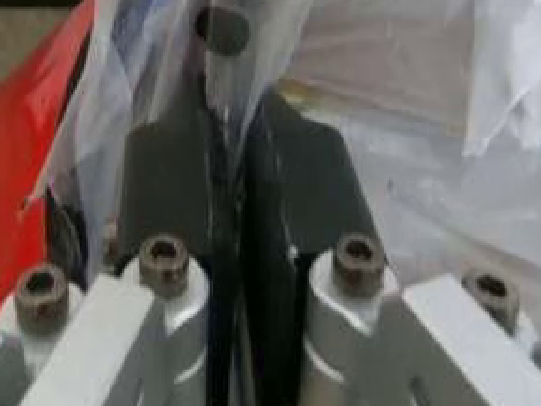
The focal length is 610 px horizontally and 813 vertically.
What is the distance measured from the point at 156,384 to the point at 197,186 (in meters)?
0.030

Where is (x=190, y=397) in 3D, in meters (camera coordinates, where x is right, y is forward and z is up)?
(-0.012, 0.091, -0.021)

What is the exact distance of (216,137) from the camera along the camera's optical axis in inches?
4.66

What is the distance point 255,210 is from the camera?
0.111m

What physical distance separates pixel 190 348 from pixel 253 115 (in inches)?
1.85

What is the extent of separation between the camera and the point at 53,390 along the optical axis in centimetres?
6.6

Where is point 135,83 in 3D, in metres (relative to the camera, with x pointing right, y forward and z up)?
(-0.029, 0.130, 0.020)

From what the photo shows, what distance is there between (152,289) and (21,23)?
19.79 inches

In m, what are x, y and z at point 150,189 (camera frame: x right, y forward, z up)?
(-0.020, 0.101, 0.002)

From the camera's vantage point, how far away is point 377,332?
0.287 feet

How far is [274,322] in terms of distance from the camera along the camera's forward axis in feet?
0.324

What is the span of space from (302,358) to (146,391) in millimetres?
28

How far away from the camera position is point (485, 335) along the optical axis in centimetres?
7.7

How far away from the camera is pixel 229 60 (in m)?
0.124

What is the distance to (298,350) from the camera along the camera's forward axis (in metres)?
0.100

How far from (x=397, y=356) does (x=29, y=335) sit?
5.0 centimetres

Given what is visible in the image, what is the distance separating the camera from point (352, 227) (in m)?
0.100
